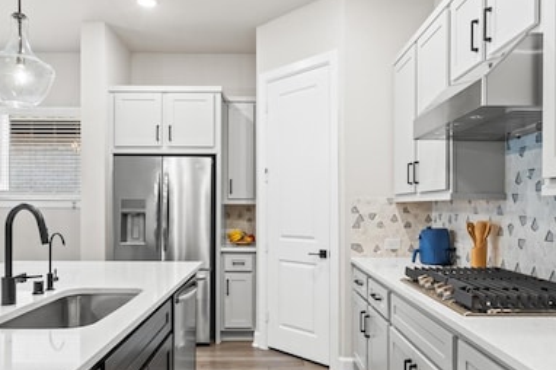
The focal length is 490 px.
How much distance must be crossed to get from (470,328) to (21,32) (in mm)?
2690

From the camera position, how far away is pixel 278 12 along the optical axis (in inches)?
173

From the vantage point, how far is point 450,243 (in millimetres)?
3279

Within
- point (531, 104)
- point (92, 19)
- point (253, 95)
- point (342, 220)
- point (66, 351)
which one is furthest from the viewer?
point (253, 95)

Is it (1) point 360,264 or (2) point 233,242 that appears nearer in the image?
(1) point 360,264

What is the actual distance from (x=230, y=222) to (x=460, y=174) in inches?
122

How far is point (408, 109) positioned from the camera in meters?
3.32

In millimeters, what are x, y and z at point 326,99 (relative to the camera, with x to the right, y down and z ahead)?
(394, -681, 3967)

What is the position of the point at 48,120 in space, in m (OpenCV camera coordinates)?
(-2.60, -0.73, 5.59)

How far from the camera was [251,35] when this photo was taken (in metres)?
4.98

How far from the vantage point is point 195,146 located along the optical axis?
479 cm

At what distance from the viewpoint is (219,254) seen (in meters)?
4.65

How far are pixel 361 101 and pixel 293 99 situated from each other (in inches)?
26.7

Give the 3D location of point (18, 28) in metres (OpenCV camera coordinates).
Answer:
(-1.42, -0.85, 2.72)

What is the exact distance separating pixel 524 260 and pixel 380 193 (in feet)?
4.85

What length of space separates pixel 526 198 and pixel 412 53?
131 cm

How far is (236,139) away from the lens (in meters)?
4.99

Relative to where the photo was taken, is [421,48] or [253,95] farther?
[253,95]

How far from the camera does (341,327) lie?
374 centimetres

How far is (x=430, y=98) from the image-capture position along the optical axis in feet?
9.57

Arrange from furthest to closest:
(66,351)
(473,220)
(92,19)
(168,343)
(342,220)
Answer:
(92,19), (342,220), (473,220), (168,343), (66,351)

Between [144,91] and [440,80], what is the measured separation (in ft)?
9.95

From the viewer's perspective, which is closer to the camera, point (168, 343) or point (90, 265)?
point (168, 343)
